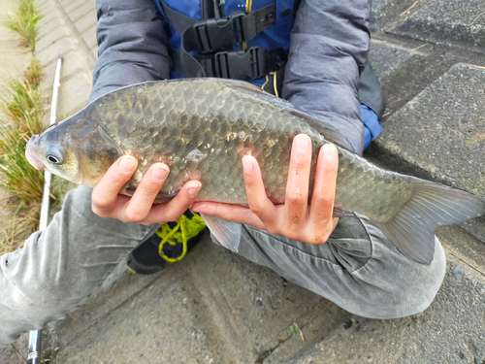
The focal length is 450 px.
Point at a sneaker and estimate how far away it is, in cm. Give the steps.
Pixel: (166, 245)
Edges: (129, 270), (202, 219)
Span in the image = sqrt((202 - 129)^2 + (270 - 219)^2) = 89 px
Actual span: about 10.5 cm
Depth = focal length * actual span / span in the image = 450 * 10.5 / 89 = 53.1 cm
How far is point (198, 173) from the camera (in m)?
0.375
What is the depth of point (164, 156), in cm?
37.0
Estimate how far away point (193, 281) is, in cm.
52.7
